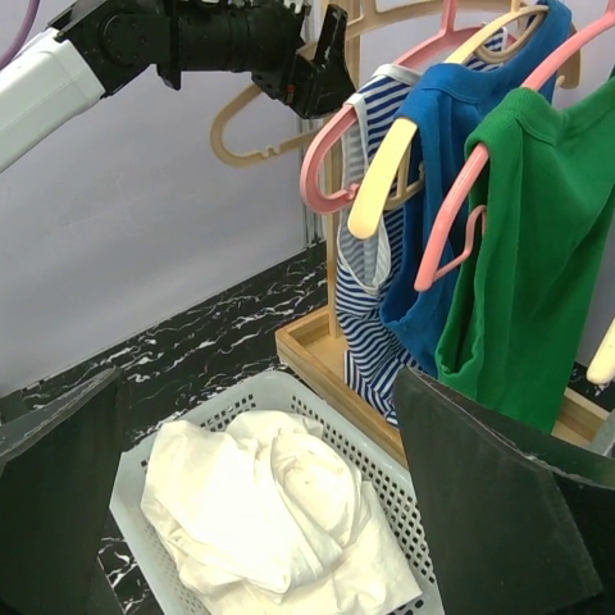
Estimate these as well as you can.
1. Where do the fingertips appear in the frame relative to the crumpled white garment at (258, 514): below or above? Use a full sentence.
In the frame, the fingertips are above the crumpled white garment at (258, 514).
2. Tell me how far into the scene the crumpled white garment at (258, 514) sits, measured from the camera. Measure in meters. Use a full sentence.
The crumpled white garment at (258, 514) sits 0.490 meters from the camera.
